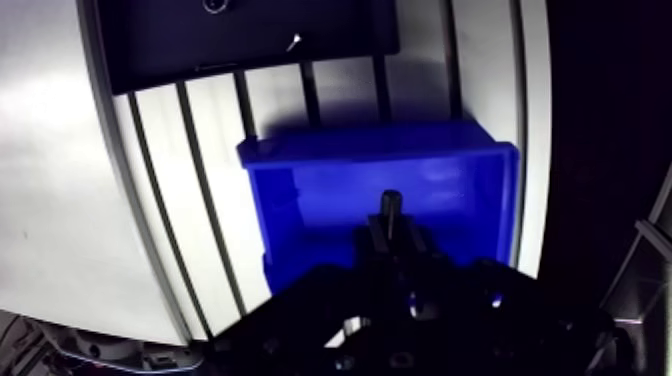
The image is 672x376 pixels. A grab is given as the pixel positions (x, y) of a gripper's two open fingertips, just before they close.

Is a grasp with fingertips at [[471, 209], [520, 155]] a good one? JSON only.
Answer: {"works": false, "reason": "off_balance"}

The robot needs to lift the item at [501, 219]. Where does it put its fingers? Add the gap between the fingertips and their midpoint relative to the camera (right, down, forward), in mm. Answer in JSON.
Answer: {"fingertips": [[366, 121], [370, 165]], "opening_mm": 27, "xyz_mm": [28, -29, 226]}

